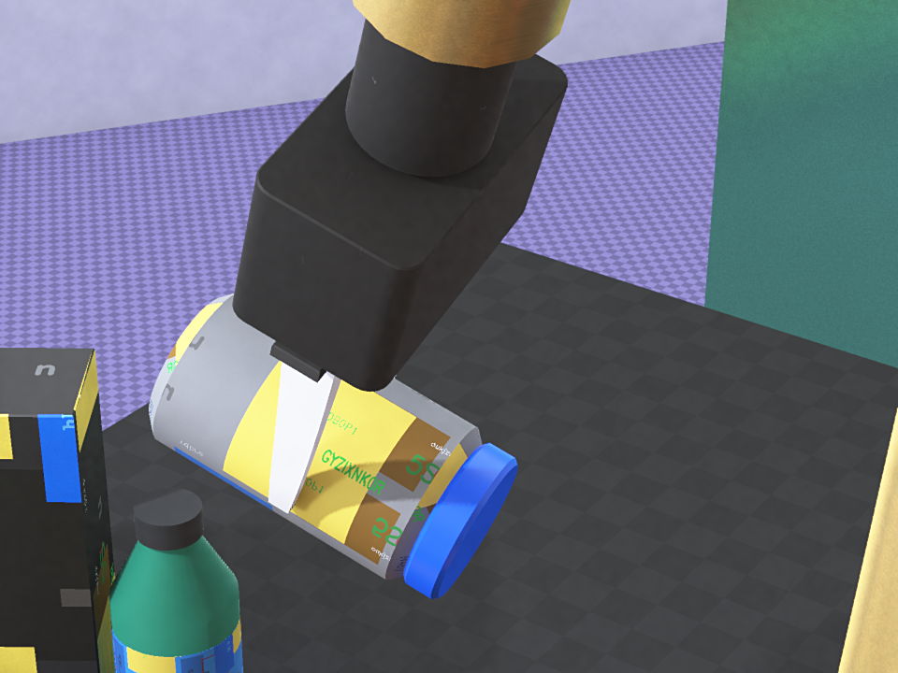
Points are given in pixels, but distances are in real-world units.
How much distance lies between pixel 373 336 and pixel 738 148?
1411mm

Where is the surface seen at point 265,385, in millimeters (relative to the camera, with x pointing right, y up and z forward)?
(-67, -18, 758)

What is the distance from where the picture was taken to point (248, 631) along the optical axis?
1082 mm

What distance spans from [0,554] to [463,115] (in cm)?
39.4

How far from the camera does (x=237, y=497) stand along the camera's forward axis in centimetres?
119.1

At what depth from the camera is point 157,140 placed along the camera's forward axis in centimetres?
358.7

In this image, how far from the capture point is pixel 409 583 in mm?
767

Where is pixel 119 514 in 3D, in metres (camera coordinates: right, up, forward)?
(-0.186, -0.100, 1.175)

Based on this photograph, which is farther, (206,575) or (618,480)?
(618,480)

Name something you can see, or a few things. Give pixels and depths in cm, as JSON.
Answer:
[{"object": "jar", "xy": [365, 465], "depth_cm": 74.9}]

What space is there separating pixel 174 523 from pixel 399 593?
234 millimetres

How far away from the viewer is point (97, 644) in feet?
3.090

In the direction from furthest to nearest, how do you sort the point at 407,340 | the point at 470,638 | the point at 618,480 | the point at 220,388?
1. the point at 618,480
2. the point at 470,638
3. the point at 220,388
4. the point at 407,340

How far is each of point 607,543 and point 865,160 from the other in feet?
2.870

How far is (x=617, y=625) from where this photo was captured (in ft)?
3.571

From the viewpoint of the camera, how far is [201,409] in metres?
0.761

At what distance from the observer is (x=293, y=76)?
3.715 metres

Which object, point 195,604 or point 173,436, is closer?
point 173,436
